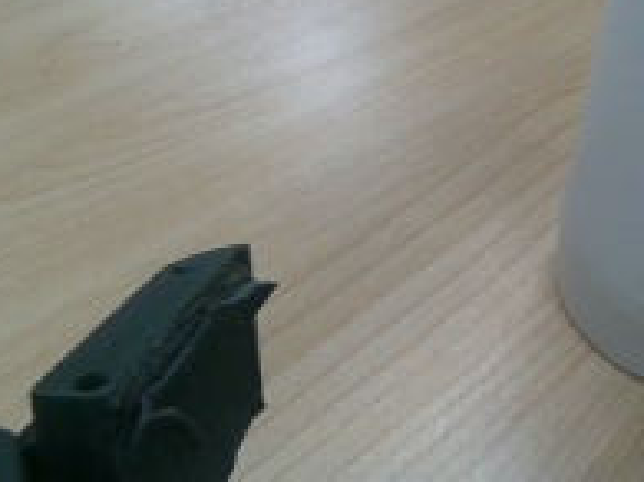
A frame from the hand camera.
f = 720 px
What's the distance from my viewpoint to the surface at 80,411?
~0.065 m.
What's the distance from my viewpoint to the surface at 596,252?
~0.174 m.
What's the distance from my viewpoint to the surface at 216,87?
~0.282 m.
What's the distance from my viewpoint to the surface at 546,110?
~0.257 m.
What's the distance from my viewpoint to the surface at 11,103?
~0.287 m.
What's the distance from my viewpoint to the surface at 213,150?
~0.259 m.
